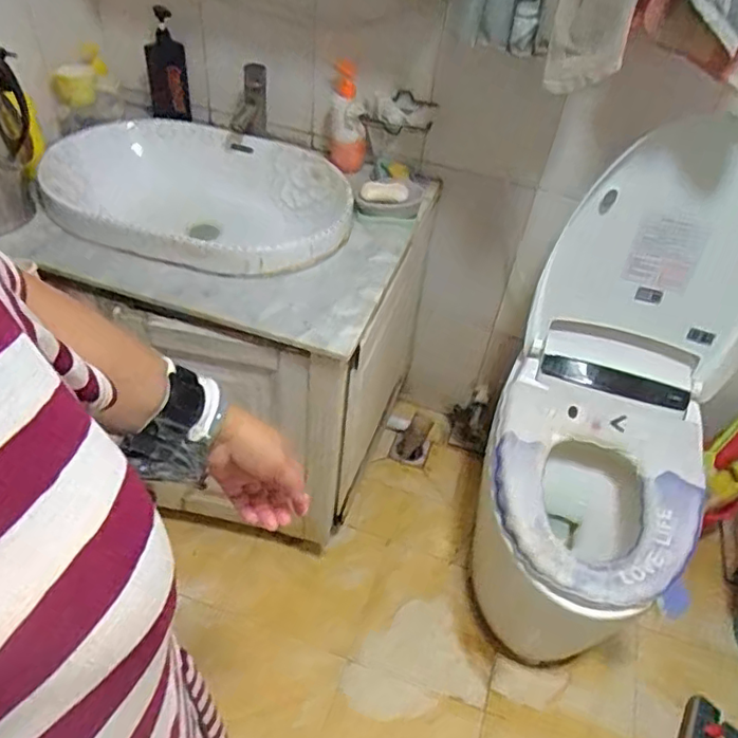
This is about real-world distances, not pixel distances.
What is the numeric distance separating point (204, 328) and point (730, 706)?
1339mm

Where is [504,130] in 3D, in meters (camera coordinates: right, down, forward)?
(0.261, -0.458, 1.221)

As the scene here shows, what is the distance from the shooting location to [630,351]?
1334mm

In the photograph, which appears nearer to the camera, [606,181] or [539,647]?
[606,181]

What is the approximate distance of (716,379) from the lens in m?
1.291

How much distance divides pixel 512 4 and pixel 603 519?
1.018m

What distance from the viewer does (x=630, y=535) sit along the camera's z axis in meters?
1.348

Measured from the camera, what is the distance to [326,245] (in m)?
1.107

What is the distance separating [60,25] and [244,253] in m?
0.665

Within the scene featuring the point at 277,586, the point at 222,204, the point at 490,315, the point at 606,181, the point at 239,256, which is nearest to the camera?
the point at 239,256

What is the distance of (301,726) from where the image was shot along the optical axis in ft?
4.179

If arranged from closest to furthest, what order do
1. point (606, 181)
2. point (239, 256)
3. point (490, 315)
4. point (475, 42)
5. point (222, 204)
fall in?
1. point (475, 42)
2. point (239, 256)
3. point (606, 181)
4. point (222, 204)
5. point (490, 315)

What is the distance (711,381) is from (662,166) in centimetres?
46.7

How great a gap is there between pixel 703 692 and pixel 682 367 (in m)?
0.714

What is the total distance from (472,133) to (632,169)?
12.80 inches

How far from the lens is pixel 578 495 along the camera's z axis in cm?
140.8

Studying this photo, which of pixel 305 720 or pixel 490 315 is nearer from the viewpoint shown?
pixel 305 720

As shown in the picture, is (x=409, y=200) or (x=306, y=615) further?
(x=306, y=615)

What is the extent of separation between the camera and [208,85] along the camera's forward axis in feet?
4.616

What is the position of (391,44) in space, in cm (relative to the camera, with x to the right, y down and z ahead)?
(4.4, -62.7, 123.1)

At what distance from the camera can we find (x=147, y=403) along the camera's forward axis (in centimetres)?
51.8

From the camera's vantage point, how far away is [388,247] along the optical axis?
1.225 metres

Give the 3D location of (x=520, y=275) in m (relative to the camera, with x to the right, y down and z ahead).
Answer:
(0.365, -0.225, 1.532)
